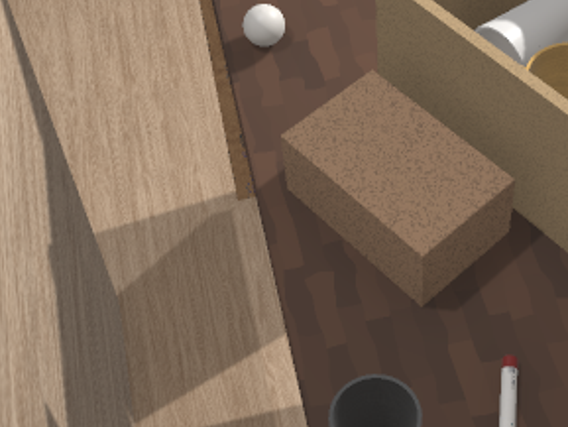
(1) What is the depth value of the box at (397, 185)?
Solution: 98.4cm
(2) What is the depth value of the marker at (508, 414)?
Solution: 93.0cm
(3) What is the depth value of point (280, 22)?
Solution: 117.3cm
(4) What is the depth value of point (327, 122)?
Solution: 103.0cm
(5) What is the depth value of point (187, 168)?
Solution: 197.3cm
(6) What is the depth value of point (187, 38)?
Solution: 214.7cm
(7) Of point (248, 266) and point (337, 213), is the latter farther from the camera? Return a boolean.
Solution: false
(8) How far into the scene is point (350, 58), counting from the camera?
Solution: 118.1cm
